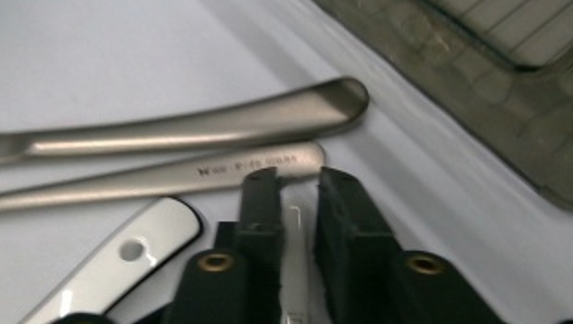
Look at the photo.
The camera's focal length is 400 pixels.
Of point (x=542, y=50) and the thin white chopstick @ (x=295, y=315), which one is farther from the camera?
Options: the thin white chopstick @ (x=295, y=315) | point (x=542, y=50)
point (x=542, y=50)
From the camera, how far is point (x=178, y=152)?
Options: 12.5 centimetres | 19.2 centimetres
12.5 centimetres
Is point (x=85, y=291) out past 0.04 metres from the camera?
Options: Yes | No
Yes
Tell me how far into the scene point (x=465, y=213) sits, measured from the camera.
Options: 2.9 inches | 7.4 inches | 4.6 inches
4.6 inches
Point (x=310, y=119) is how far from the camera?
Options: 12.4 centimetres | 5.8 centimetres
12.4 centimetres
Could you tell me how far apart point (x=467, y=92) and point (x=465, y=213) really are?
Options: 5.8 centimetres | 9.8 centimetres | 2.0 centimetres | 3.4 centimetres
3.4 centimetres
